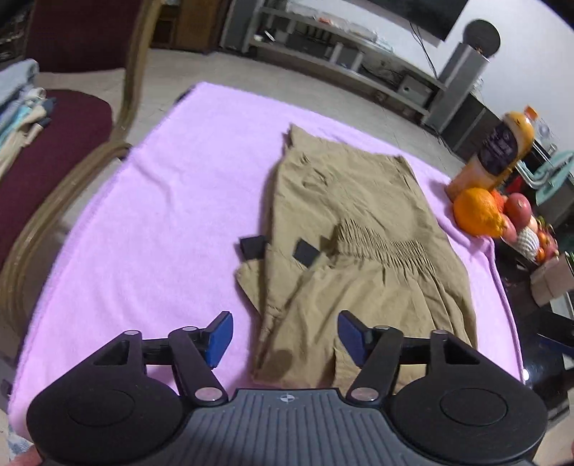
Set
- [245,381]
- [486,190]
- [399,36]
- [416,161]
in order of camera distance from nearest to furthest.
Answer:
[245,381] < [486,190] < [416,161] < [399,36]

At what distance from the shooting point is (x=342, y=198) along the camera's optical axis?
342 mm

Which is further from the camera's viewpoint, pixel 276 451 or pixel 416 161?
pixel 416 161

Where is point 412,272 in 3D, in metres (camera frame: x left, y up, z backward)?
(-0.152, -0.026, -0.304)

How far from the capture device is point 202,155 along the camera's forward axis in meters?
0.336

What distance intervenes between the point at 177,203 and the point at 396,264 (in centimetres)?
26.3

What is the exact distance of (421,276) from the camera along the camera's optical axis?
30.5cm

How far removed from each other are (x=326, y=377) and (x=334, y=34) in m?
2.432

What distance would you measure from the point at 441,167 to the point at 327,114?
930mm

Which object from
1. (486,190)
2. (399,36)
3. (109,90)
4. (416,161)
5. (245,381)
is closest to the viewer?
(245,381)

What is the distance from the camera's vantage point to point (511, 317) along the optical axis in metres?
0.352

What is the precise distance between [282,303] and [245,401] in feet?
0.553

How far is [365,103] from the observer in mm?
1908

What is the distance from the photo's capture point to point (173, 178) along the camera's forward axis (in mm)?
297

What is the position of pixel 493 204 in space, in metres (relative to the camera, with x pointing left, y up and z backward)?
(-0.392, 0.090, -0.395)

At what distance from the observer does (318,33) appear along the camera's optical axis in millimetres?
1678

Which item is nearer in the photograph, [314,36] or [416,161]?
[416,161]

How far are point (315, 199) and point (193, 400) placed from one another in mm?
288

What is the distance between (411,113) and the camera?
208.9cm

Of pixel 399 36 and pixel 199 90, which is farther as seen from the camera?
pixel 399 36

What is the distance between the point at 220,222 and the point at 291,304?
122 millimetres

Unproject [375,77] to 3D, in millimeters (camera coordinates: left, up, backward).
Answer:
(-771, 1544, -1907)

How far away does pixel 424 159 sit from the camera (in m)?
1.634
